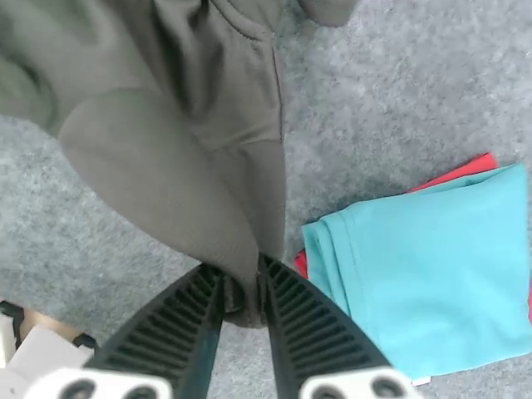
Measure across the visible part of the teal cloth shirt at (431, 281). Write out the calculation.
Actual size ≈ 13.6 cm
Edges: (410, 194), (453, 372)
Apparent size = sqrt((453 - 410)^2 + (372 - 194)^2) = 183 px
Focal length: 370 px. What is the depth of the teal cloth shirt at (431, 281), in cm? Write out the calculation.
Depth = focal length * actual size / apparent size = 370 * 13.6 / 183 = 27.5 cm
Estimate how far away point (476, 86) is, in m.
0.28
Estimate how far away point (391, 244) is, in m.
0.26
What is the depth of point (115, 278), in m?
0.26
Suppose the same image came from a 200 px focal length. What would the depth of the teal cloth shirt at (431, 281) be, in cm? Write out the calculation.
Depth = focal length * actual size / apparent size = 200 * 13.6 / 183 = 14.9 cm
